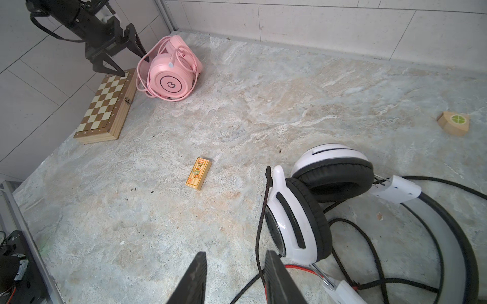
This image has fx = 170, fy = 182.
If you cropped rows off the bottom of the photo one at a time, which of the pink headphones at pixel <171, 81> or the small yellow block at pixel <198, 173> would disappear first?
The small yellow block.
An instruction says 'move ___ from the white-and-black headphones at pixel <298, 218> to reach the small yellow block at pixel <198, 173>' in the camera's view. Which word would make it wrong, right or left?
Right.
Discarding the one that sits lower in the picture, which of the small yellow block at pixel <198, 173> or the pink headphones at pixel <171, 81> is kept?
The pink headphones.
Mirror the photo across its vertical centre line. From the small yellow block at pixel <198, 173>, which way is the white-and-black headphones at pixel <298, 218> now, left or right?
Left.
